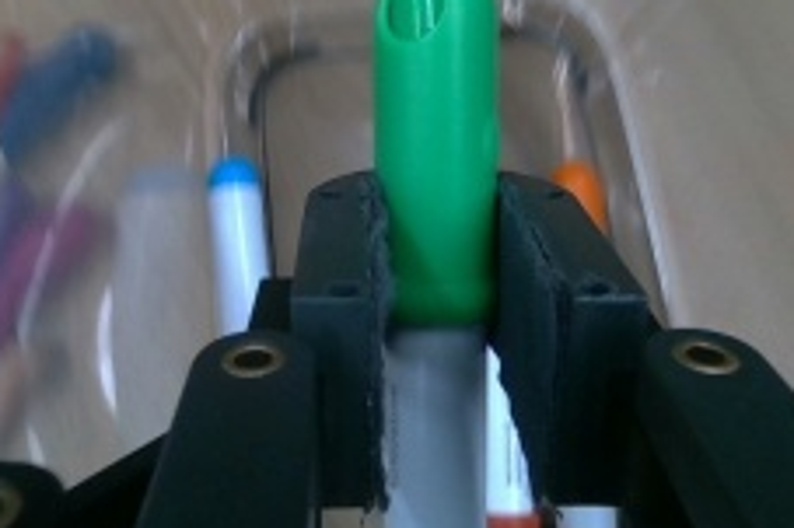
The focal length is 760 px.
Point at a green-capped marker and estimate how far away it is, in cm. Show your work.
Position in the image: (438, 5)
Endpoints: (376, 136), (498, 136)
Size in pixels = 498 - 376 = 122 px
True size ~ 1.7 cm
Depth = focal length * true size / size in pixels = 760 * 1.7 / 122 = 10.6 cm
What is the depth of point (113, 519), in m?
0.066
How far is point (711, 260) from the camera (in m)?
0.223
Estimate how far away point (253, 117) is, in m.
0.230
